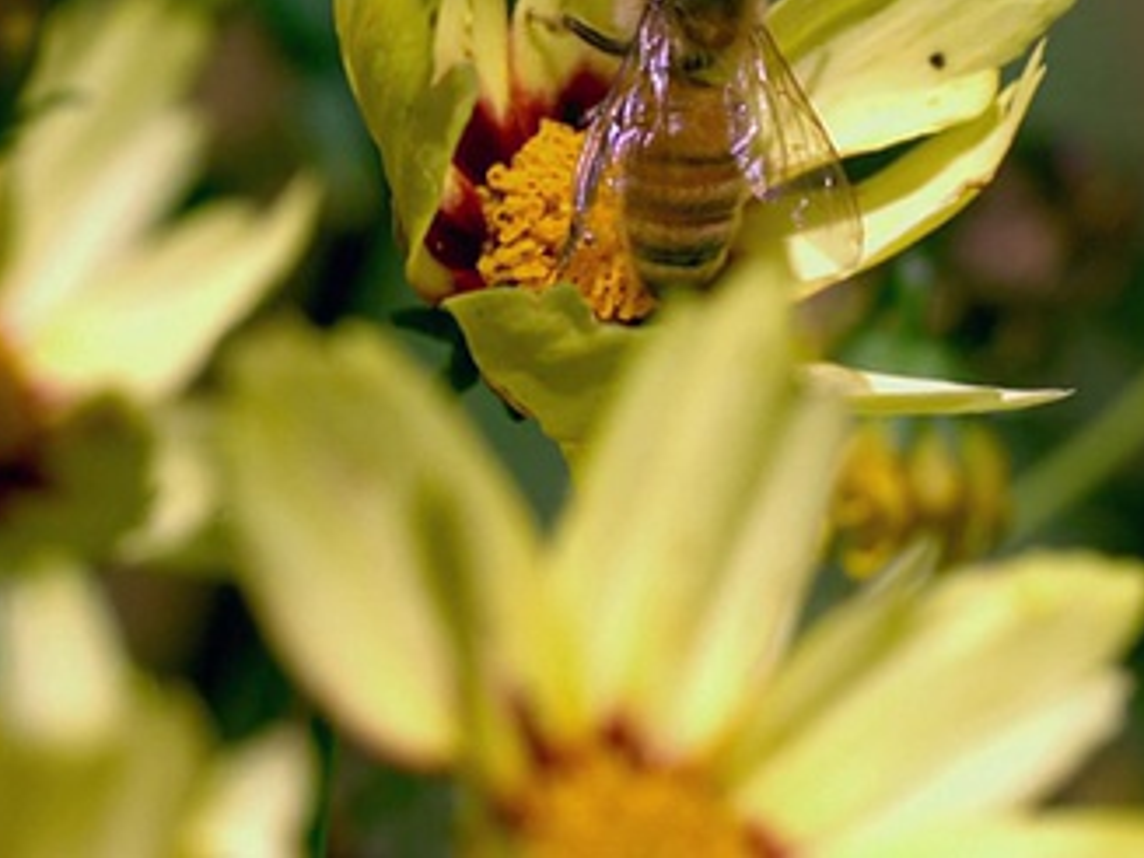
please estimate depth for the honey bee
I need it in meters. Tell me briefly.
Approximately 0.171 m.
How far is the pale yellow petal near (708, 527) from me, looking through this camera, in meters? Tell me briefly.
Looks like 0.124 m.
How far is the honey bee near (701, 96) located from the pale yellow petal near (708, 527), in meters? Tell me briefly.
approx 0.049 m
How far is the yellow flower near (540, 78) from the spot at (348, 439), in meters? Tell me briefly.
About 0.048 m, straight-line.
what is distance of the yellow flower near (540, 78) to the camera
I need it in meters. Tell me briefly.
Depth: 0.164 m.
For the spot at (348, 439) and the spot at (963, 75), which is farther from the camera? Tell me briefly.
the spot at (963, 75)
